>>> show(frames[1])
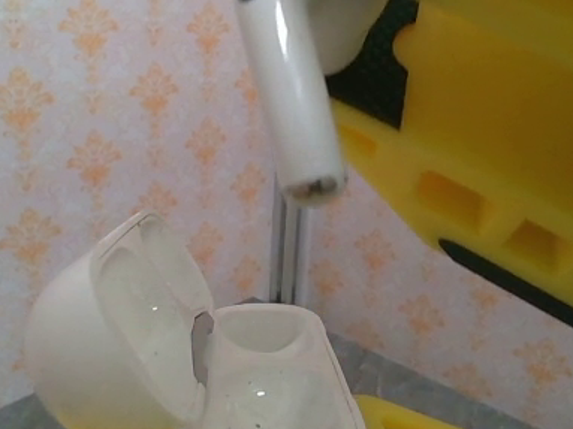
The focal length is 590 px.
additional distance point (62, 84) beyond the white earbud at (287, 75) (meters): 0.467
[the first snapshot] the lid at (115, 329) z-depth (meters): 0.057
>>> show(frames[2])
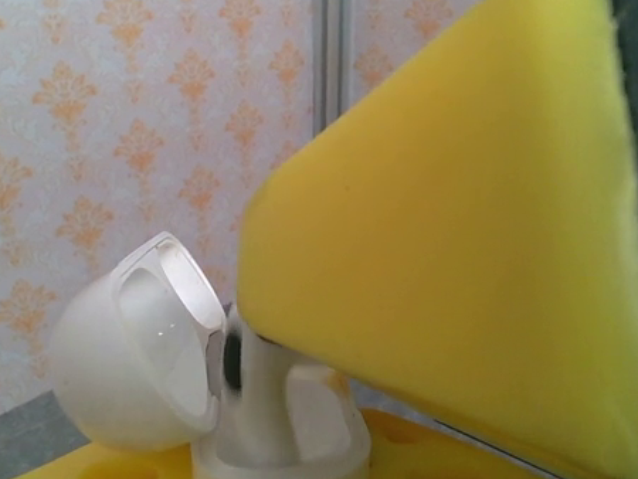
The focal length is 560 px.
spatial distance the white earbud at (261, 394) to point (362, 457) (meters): 0.013
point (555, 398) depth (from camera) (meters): 0.031
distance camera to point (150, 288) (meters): 0.072
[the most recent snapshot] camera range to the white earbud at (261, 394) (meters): 0.064
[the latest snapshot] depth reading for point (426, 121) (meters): 0.042
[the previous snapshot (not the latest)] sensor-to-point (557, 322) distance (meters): 0.602
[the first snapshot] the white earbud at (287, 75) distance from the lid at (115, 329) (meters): 0.030
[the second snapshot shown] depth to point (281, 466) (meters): 0.064
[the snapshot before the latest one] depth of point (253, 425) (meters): 0.068
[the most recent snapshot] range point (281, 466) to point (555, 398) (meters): 0.041
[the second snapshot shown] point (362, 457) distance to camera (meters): 0.064
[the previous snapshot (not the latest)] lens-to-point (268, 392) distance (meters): 0.074
